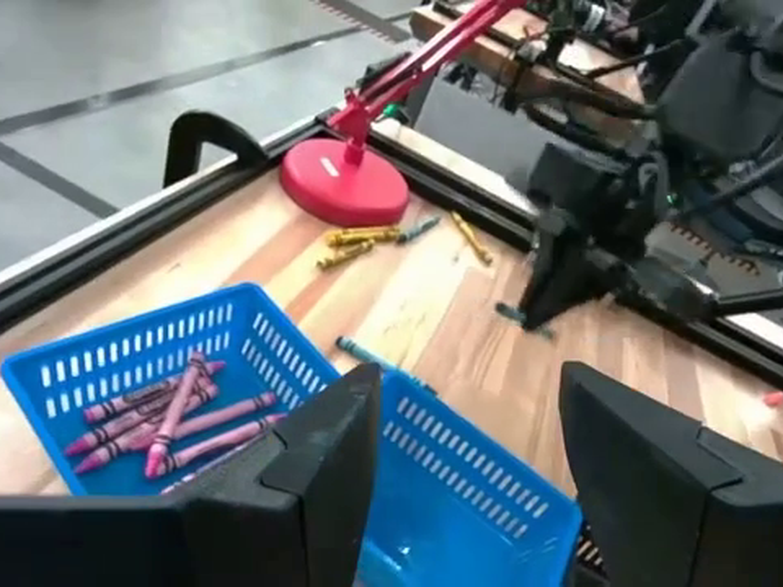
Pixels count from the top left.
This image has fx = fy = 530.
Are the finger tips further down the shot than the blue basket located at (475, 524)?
No.

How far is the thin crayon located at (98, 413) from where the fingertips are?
Roughly 11.4 inches.

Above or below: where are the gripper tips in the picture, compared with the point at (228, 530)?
Above.

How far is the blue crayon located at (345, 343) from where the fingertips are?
Roughly 13.2 inches.

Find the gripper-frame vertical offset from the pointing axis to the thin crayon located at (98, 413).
Down: 4.5 inches.

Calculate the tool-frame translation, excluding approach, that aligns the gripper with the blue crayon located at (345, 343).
Left: 3.1 inches, down: 5.0 inches.

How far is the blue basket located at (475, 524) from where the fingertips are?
Roughly 11.2 inches.

